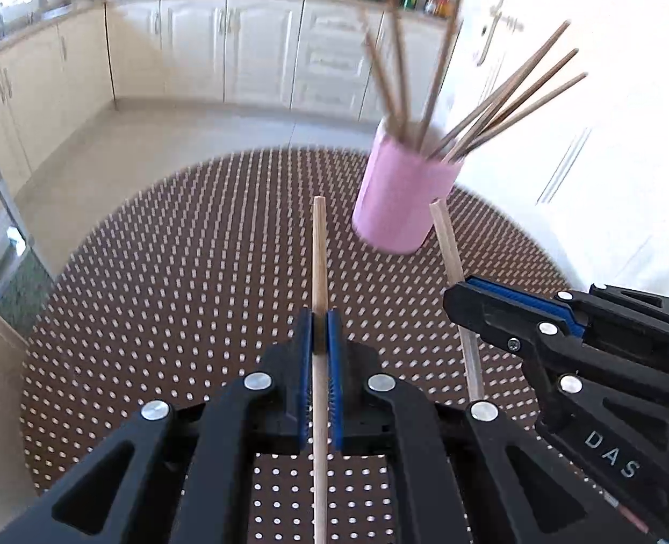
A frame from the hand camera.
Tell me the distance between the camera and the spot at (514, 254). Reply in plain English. 0.364 metres from the camera.
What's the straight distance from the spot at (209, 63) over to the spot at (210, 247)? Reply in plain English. They're about 1.744 metres apart.
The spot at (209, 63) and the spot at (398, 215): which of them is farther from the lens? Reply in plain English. Looks like the spot at (209, 63).
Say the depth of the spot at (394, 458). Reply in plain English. 0.064 metres from the camera.
